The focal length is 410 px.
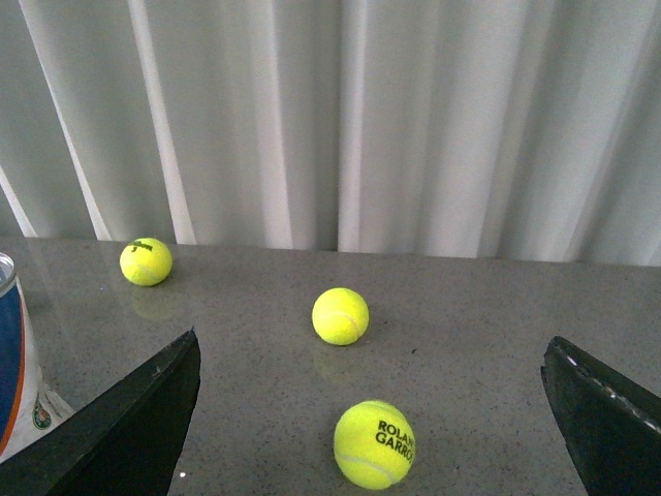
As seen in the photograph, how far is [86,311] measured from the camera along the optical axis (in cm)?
55.5

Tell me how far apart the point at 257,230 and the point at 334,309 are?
11.78 inches

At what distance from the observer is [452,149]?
604 millimetres

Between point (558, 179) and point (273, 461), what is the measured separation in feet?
1.824

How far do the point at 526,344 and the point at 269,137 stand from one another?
0.444 m

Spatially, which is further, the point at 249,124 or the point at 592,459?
the point at 249,124

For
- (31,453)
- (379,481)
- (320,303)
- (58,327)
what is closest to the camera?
(31,453)

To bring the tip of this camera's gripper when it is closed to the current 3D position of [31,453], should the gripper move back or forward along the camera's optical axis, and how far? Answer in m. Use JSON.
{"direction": "back", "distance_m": 0.038}

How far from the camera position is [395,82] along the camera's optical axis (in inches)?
21.95

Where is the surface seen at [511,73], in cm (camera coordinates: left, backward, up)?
(-23.2, -52.4, 23.0)

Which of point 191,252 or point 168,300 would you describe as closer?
point 168,300

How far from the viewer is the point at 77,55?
568 millimetres

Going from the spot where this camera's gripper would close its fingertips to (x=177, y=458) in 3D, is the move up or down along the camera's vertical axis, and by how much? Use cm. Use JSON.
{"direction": "down", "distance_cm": 2.2}

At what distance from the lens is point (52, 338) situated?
0.508m

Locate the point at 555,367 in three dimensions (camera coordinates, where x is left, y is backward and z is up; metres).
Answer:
(-0.052, -0.095, -0.027)

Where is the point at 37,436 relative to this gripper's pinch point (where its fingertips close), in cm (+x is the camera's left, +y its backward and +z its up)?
(18.3, -14.2, -8.7)

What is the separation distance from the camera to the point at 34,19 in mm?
530

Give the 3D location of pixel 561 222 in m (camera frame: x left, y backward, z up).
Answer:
(-0.363, -0.644, 0.048)

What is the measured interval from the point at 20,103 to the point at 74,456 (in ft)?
2.461

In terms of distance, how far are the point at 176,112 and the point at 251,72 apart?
4.96 inches

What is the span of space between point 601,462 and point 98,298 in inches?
24.83

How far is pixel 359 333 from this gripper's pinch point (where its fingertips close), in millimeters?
390

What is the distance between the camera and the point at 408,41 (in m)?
0.536

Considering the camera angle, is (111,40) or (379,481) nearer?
(379,481)

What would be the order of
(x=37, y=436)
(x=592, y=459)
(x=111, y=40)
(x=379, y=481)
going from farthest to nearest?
1. (x=111, y=40)
2. (x=379, y=481)
3. (x=37, y=436)
4. (x=592, y=459)

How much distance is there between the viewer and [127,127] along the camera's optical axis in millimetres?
646

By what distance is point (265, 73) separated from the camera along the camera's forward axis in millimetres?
547
